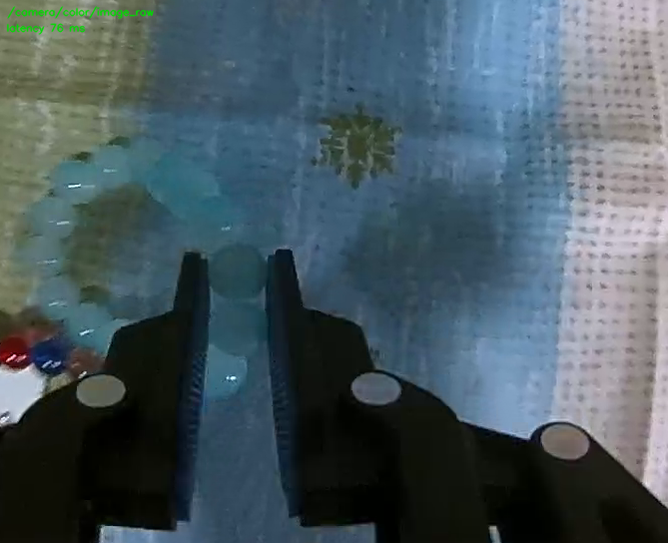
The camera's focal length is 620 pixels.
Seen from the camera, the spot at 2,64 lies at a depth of 6.1 inches.
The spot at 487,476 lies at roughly 3.1 inches from the camera.
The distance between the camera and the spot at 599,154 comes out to 6.3 inches.
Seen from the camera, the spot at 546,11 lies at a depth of 6.4 inches.
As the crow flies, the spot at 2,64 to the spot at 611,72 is 7.2 inches.
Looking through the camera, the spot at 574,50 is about 6.4 inches away.
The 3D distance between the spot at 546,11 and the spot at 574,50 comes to 0.6 inches.
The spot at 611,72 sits 6.4 inches from the camera.
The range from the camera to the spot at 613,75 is 6.4 inches.
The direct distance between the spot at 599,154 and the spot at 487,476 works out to 4.5 inches.
